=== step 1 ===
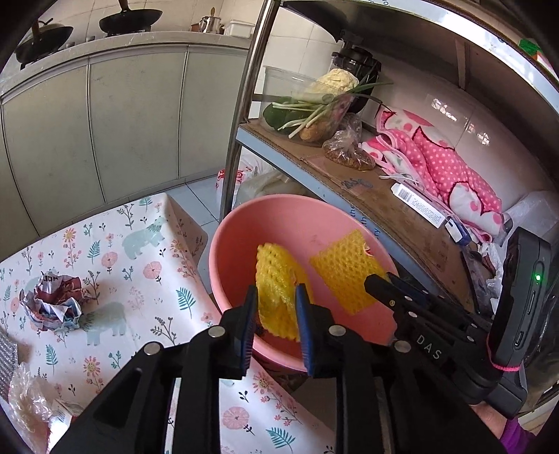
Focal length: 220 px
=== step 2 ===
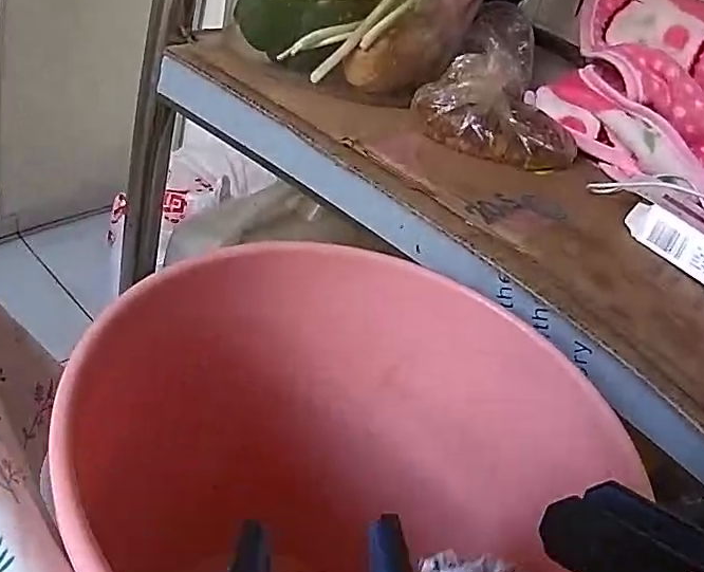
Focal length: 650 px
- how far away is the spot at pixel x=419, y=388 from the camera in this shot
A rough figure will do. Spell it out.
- Three hundred thirty-six millimetres.
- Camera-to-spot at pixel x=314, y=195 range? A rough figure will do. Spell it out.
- Four hundred fifty-seven millimetres.
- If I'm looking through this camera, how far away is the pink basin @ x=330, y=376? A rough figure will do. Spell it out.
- Three hundred thirty-two millimetres.
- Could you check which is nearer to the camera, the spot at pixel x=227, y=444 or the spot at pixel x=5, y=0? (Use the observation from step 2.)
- The spot at pixel x=227, y=444.
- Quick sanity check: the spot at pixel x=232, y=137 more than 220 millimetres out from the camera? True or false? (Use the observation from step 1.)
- True.
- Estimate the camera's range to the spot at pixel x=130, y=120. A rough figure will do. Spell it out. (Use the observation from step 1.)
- Six hundred seven millimetres.
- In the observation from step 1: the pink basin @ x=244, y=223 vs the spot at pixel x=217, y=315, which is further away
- The pink basin @ x=244, y=223.
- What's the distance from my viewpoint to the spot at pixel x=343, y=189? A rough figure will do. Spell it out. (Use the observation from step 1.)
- Three hundred sixty-five millimetres.
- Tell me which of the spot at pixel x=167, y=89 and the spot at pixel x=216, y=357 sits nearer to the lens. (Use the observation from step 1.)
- The spot at pixel x=216, y=357.
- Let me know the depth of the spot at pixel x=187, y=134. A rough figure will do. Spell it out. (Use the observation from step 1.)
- Eight hundred fifty-three millimetres.
